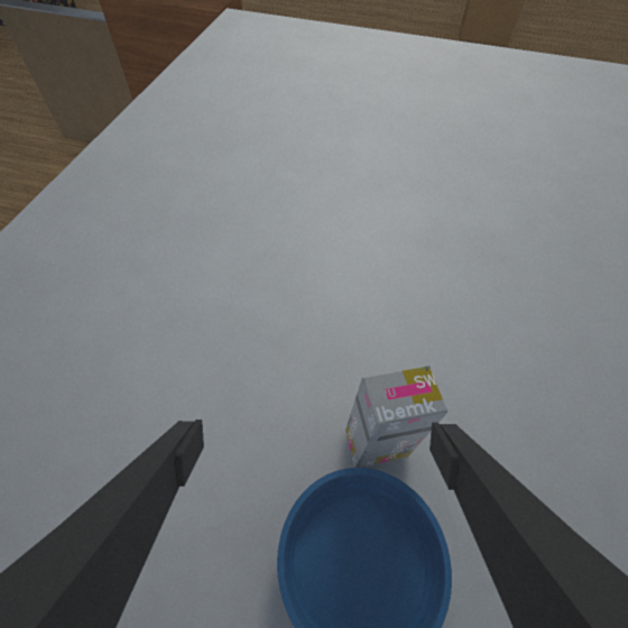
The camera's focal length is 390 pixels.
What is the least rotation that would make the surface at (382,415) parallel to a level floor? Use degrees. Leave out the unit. 0
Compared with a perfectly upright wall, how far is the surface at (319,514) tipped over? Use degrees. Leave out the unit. 89
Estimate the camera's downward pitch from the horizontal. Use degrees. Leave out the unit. 56
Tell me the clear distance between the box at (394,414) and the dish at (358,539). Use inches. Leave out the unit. 0.2
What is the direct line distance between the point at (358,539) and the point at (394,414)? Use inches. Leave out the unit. 3.6
